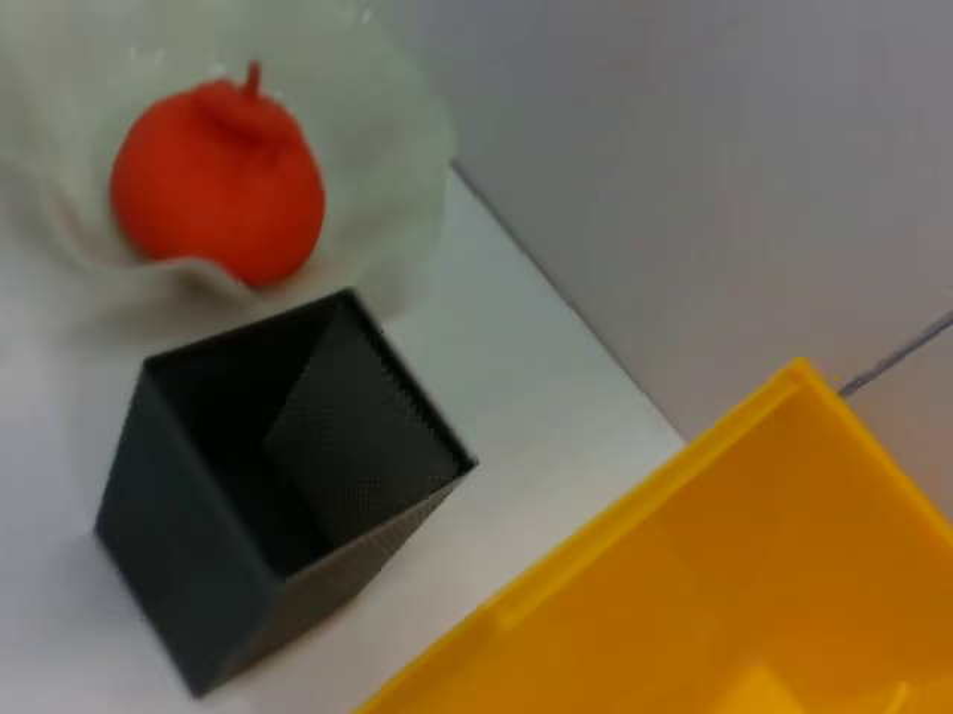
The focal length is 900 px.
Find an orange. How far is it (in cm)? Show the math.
Location: (216, 177)
Edge pixels: (176, 94), (253, 285)
Span in the image = sqrt((253 - 176)^2 + (285 - 94)^2) = 206 px
Actual span ≈ 8.5 cm
Distance from the camera = focal length * actual span / span in the image = 900 * 8.5 / 206 = 37.1 cm
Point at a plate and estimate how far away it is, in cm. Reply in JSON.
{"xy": [411, 165], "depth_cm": 46.1}
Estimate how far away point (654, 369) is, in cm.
47.2
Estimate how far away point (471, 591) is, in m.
0.374
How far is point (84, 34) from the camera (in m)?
0.397
